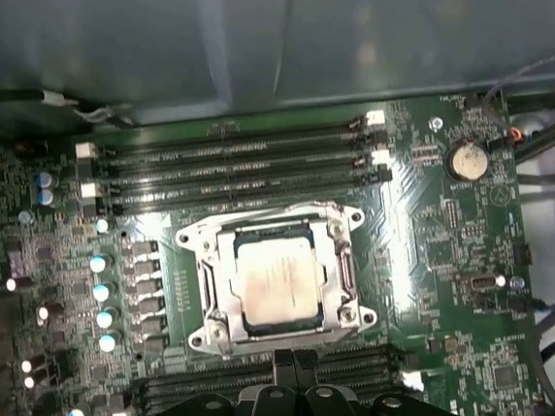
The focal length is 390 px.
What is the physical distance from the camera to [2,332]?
182 millimetres

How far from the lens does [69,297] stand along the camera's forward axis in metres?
0.200

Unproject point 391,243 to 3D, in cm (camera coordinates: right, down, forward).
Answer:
(6.3, 2.0, 21.4)

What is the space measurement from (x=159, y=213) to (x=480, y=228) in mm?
179

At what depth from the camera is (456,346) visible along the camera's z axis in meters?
0.212

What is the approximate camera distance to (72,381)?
0.651 ft

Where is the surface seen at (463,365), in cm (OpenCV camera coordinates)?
(10.4, 8.8, 21.4)

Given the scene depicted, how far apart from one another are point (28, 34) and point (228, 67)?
69 mm

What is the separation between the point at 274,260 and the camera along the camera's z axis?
0.201 metres

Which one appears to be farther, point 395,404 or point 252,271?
point 252,271

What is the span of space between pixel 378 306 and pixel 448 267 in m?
0.046

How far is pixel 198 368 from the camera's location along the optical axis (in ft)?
0.667

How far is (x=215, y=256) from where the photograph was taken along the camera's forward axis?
0.668 ft

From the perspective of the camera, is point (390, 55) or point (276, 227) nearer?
point (390, 55)

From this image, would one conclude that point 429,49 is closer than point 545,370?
Yes

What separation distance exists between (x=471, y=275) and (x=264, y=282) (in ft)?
0.370

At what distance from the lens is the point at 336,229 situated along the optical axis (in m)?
0.208

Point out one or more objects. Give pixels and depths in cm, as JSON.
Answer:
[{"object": "green motherboard", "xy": [427, 272], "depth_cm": 21.5}, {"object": "small flat square cpu", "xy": [276, 284], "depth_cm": 20.1}, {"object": "cpu cover", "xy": [342, 272], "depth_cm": 20.6}]
